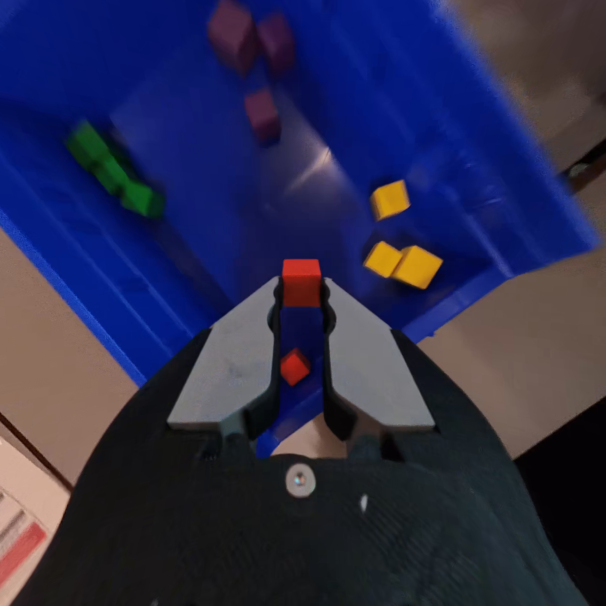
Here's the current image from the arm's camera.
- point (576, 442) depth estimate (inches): 12.4
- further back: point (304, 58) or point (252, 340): point (304, 58)
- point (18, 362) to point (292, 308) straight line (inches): 10.5
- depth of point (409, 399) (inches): 2.7
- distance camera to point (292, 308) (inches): 8.8
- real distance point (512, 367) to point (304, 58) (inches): 12.0
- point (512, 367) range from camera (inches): 8.8
